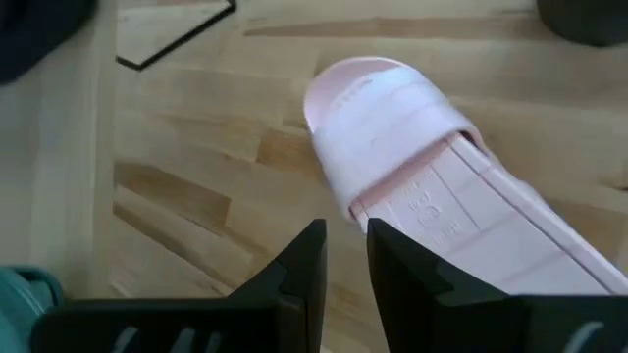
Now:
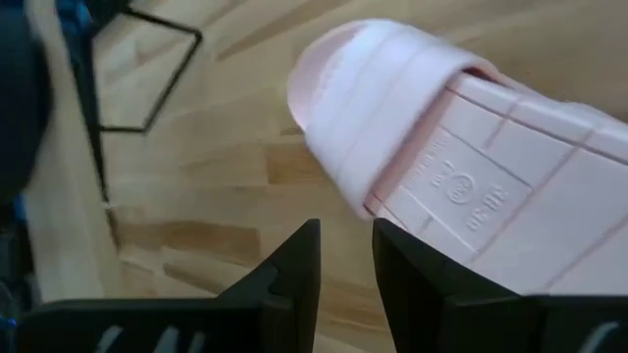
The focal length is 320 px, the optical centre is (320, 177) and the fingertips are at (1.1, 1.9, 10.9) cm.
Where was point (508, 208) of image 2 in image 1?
[459, 240]
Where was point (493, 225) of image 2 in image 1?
[444, 248]
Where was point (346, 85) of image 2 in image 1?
[364, 108]
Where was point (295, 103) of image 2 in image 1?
[310, 103]
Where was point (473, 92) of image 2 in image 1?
[461, 149]
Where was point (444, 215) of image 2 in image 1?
[411, 231]
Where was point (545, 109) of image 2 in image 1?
[505, 179]
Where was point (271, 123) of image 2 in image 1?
[277, 110]
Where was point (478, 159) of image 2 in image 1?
[449, 198]
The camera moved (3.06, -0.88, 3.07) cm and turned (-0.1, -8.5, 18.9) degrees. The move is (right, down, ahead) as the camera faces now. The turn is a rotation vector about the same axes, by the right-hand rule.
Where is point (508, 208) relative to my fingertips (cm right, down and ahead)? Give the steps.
Same point in image 1: (459, 240)
Lens distortion: small
With the camera's turn undone = (459, 240) rotated by (0.1, 8.5, -18.9) degrees = (533, 184)
Disparity in x = 533 - 508 = 25 px
Pixels from centre = 533 - 320 = 213 px
Depth = (focal length × move right - pixels from centre × move ahead) / disparity = (320 × 3.06 - 213 × 3.07) / 25 = (979.2 - 653.91) / 25 = 325.29 / 25 = 13.0 cm
Right of the camera = (x - centre x) × depth / focal length = (508 - 320) × 13.0 / 320 = 7.6 cm
Down from the camera = (y - centre y) × depth / focal length = (208 - 177) × 13.0 / 320 = 1.3 cm
Offset = (right, down, depth) - fingertips = (7.6, 1.3, 13.0) - (1.1, 1.9, 10.9) = (6.5, -0.6, 2.1) cm
Is that point where the fingertips would close? no
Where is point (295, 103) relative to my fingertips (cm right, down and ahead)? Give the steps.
Same point in image 1: (310, 103)
Lens distortion: small
With the camera's turn undone = (310, 103) rotated by (0.1, 8.5, -18.9) degrees = (333, 102)
Disparity in x = 333 - 295 = 38 px
Pixels from centre = 333 - 320 = 13 px
Depth = (focal length × move right - pixels from centre × move ahead) / disparity = (320 × 3.06 - 13 × 3.07) / 38 = (979.2 - 39.91) / 38 = 939.29 / 38 = 24.7 cm
Right of the camera = (x - centre x) × depth / focal length = (295 - 320) × 24.7 / 320 = -1.9 cm
Down from the camera = (y - centre y) × depth / focal length = (103 - 177) × 24.7 / 320 = -5.7 cm
Offset = (right, down, depth) - fingertips = (-1.9, -5.7, 24.7) - (1.1, 1.9, 10.9) = (-3.0, -7.6, 13.8) cm
Is that point where the fingertips would close? no
